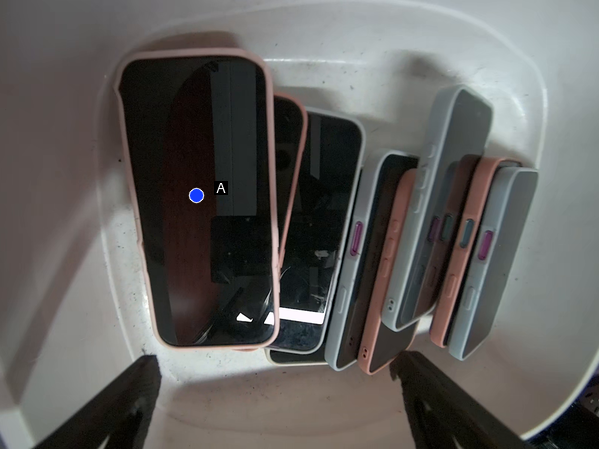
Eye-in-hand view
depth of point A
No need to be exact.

Approx. 13 centimetres

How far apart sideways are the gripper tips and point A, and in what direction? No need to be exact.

Left by 4 centimetres

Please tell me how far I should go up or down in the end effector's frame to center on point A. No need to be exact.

Up by 4 centimetres

